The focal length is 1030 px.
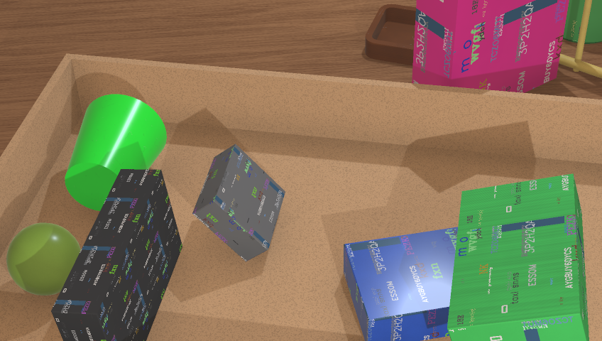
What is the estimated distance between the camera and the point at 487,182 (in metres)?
1.015

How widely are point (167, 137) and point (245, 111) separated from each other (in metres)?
0.087

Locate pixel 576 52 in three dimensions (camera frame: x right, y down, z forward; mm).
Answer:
(308, -132, 1150)

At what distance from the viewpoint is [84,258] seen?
81.6 centimetres

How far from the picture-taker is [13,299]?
0.910 meters

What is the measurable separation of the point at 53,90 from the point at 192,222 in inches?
7.96

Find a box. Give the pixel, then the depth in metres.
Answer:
[520, 264], 0.785 metres

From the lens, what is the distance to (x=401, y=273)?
2.861 feet

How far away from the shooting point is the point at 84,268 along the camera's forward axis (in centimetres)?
80.8

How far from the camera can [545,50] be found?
1.113 m

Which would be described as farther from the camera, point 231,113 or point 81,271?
point 231,113

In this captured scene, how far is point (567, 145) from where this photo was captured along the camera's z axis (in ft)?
3.371

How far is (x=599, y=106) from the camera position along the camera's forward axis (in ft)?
3.252

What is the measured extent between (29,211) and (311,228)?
27.5cm

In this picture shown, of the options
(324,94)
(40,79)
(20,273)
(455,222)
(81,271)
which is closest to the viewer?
(81,271)

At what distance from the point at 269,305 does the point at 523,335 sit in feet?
0.806

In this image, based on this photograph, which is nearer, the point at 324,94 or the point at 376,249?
the point at 376,249

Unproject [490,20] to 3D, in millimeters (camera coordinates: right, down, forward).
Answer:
(191, -151, 1031)
